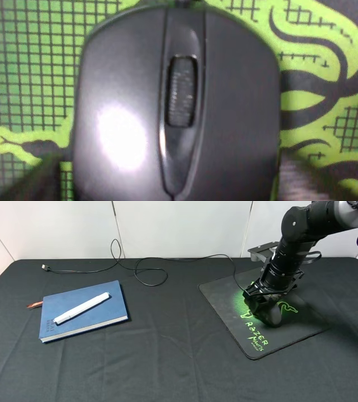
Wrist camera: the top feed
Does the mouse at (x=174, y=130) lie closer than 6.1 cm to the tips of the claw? Yes
